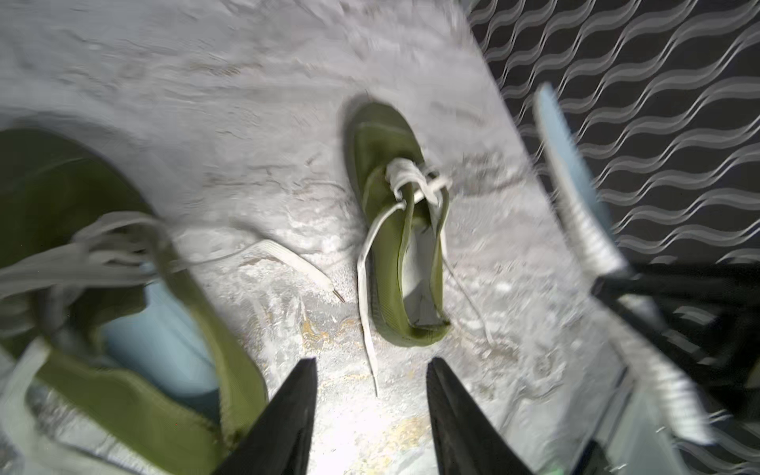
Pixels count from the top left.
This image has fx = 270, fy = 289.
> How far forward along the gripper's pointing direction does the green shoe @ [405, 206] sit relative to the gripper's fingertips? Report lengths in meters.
About 0.160m.
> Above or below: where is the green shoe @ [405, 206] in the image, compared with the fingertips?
In the image, the green shoe @ [405, 206] is above the fingertips.
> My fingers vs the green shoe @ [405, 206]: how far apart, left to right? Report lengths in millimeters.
For the green shoe @ [405, 206]: 28mm right.
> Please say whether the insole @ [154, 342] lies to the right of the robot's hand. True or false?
False
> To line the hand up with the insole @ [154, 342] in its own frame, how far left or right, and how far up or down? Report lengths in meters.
It's 0.160m left and 0.071m down in the gripper's frame.
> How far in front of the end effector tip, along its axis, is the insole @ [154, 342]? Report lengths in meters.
0.075m forward.
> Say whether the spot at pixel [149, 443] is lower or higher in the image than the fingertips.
In the image, the spot at pixel [149, 443] appears lower than the fingertips.
